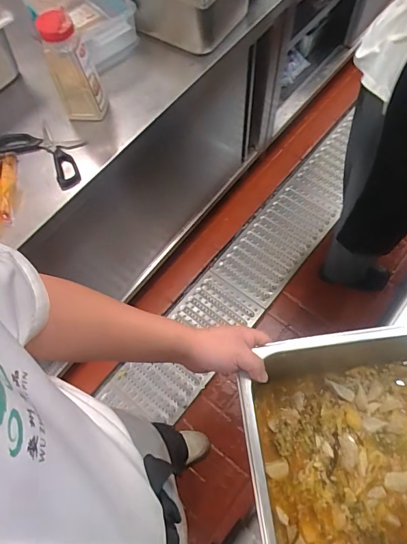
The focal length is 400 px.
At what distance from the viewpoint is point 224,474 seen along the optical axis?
1296mm

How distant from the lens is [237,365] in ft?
1.602

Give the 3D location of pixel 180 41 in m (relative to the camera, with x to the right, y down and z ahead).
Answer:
(-0.054, -0.548, 0.954)

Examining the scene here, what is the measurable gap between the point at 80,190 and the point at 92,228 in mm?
358

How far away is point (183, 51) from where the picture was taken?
0.973 m

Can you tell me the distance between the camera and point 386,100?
0.834 meters

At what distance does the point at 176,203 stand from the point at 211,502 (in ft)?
3.489

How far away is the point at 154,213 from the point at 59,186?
2.277 ft

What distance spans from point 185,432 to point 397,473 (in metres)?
0.867

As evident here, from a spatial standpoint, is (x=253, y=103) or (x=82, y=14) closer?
(x=82, y=14)

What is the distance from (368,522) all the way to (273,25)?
1175mm

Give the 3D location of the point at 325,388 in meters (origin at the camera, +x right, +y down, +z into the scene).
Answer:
(0.191, 0.180, 0.610)

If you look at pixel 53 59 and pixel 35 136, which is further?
pixel 35 136

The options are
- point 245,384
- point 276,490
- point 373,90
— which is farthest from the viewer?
point 373,90

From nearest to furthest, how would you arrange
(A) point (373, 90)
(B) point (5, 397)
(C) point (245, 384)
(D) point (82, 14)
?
(B) point (5, 397)
(C) point (245, 384)
(A) point (373, 90)
(D) point (82, 14)

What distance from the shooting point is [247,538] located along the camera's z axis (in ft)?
1.827

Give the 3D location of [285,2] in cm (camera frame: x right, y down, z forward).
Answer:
(22.2, -72.8, 107.9)

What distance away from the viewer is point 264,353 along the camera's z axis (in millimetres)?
522

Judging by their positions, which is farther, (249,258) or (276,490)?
(249,258)

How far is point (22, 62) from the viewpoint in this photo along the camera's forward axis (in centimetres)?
91.5

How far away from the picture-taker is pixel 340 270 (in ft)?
4.757

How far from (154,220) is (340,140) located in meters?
1.038

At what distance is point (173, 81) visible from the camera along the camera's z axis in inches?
37.33
